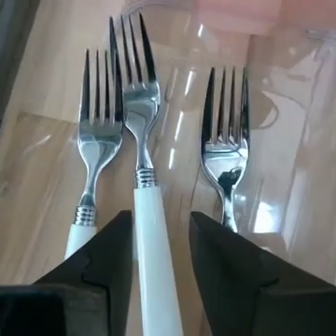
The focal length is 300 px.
Camera-to-white-handled silver fork at (146,177) range, in m? Answer in a sentence.
Relative to the camera, the white-handled silver fork at (146,177) sits at a depth of 0.148 metres.
Measure pixel (114,23) to pixel (229,167), straight line. Report lengths in m. Tell me briefly.
The distance of pixel (114,23) from pixel (229,167) is about 0.104 metres.
What depth would a depth sensor at the camera report for pixel (89,265), in m? Tell me briefly.
Pixel (89,265) is at a depth of 0.064 metres.
Find the distance between pixel (147,240) and the white-handled silver fork at (146,177). Report lengths in m. Answer in a sentence.
The real-world distance between pixel (147,240) and the white-handled silver fork at (146,177) is approximately 0.031 metres.
Looking at this photo, what's the depth of pixel (114,23), in m? Tell me briefly.
The distance between the lens and pixel (114,23) is 0.171 metres.
